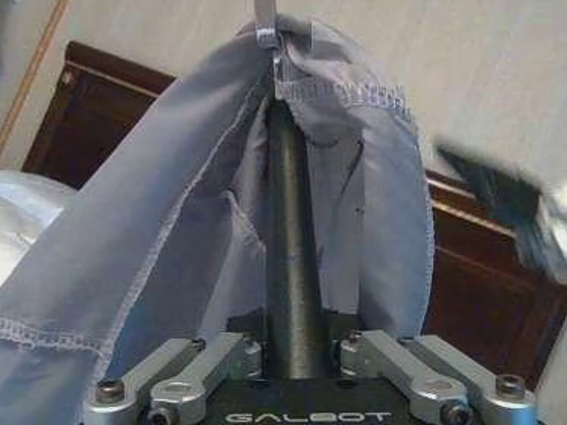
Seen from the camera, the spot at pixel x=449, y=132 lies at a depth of 1.84 metres.
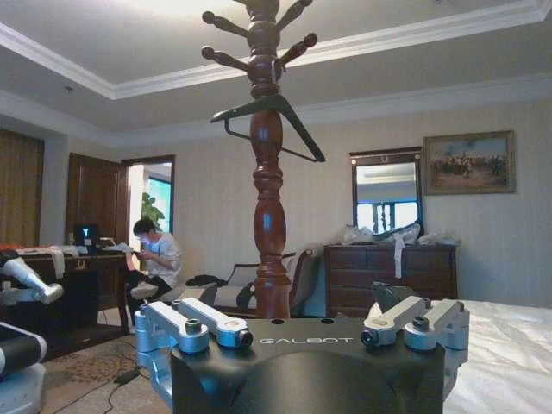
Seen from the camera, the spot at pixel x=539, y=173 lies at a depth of 3.20 metres.
